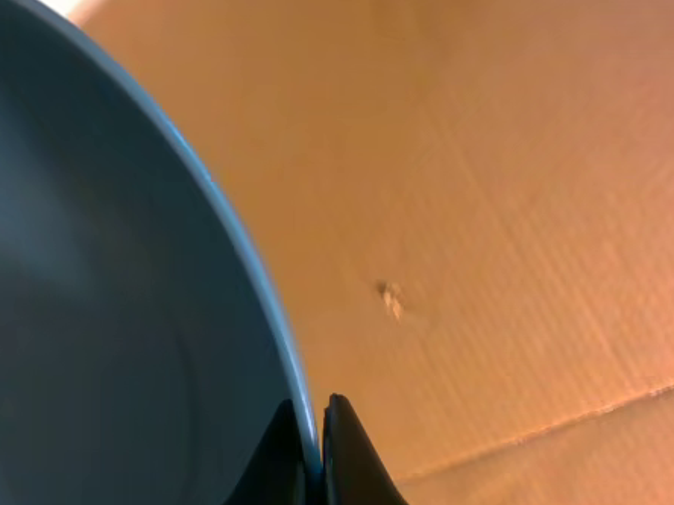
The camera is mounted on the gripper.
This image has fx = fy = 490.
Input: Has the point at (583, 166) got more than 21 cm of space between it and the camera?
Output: Yes.
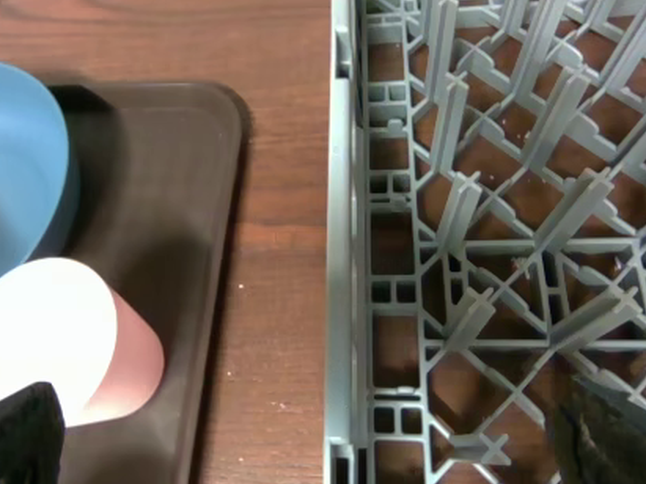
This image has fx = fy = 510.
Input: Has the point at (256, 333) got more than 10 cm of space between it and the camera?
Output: Yes.
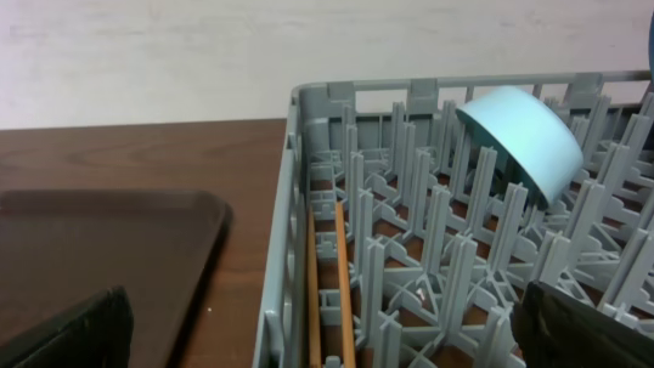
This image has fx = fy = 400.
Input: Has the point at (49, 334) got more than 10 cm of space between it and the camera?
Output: No.
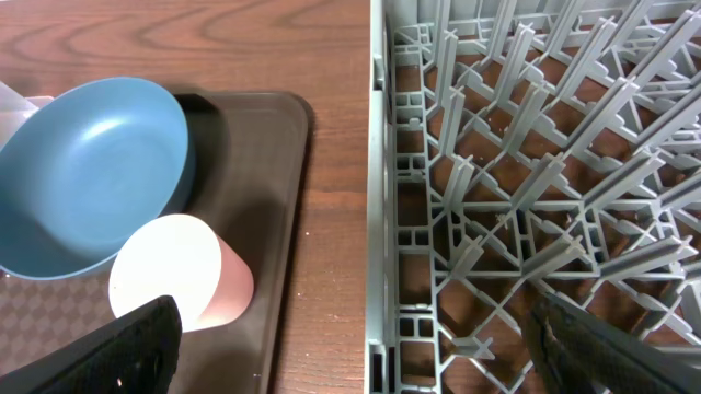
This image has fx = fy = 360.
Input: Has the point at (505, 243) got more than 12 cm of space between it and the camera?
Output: Yes.
